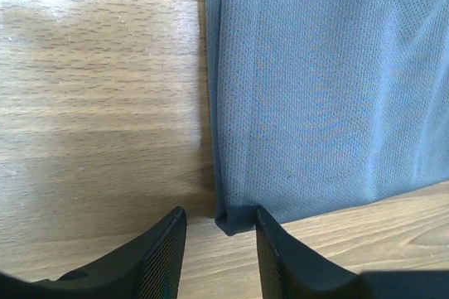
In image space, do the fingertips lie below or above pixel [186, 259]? above
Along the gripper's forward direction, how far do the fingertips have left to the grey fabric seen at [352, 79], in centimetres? 5.4 cm
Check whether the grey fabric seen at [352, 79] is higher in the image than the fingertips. yes
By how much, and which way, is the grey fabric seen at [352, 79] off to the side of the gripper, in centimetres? right: 6.4 cm
